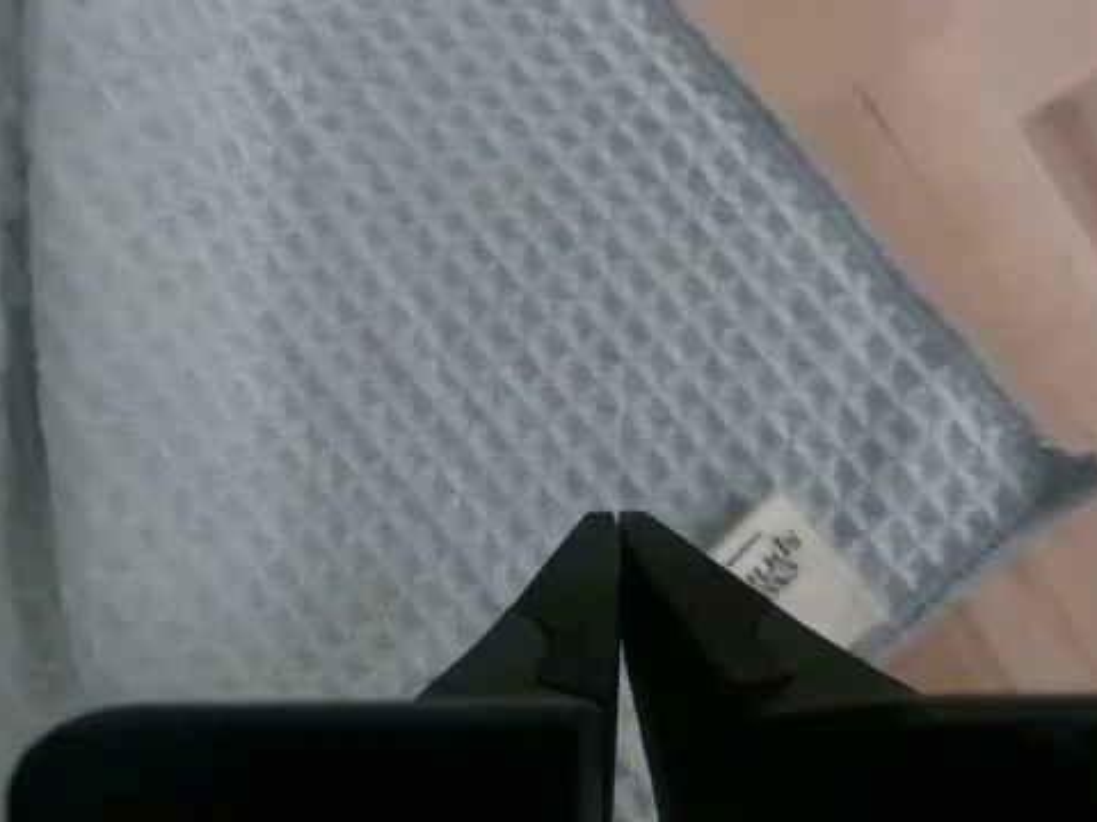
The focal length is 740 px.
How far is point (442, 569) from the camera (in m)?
0.144
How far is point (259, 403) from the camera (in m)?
0.146
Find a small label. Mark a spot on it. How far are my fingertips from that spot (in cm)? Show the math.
Where the fingertips would meet: pixel (629, 542), depth ≈ 10.9 cm
Small label: pixel (773, 551), depth ≈ 14.1 cm
Forward = object depth - fingertip depth = 14.1 - 10.9 = 3.2 cm
Right of the fingertips ≈ 3.1 cm
Down from the fingertips ≈ 0.7 cm
Distance = √(forward² + right² + down²) = √(3.2² + 3.1² + 0.7²) = 4.5 cm
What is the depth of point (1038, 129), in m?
0.143
